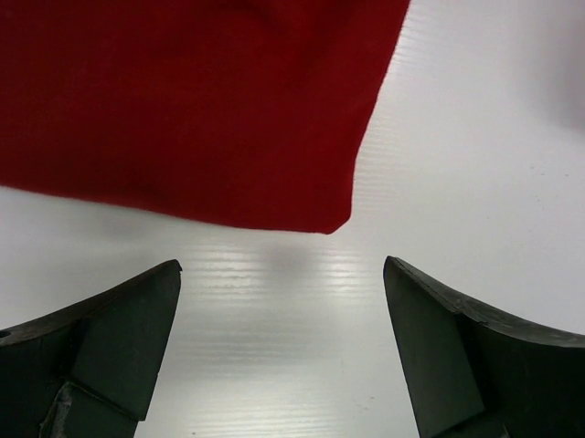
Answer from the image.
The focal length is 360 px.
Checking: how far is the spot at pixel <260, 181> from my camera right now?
16.7 cm.
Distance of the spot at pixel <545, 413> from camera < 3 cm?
No.
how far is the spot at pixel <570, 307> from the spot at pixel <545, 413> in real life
28.3 cm.
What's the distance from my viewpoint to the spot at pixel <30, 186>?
14.8 cm.
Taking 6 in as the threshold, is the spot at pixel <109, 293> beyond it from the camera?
No.
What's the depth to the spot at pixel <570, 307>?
27.8 cm.
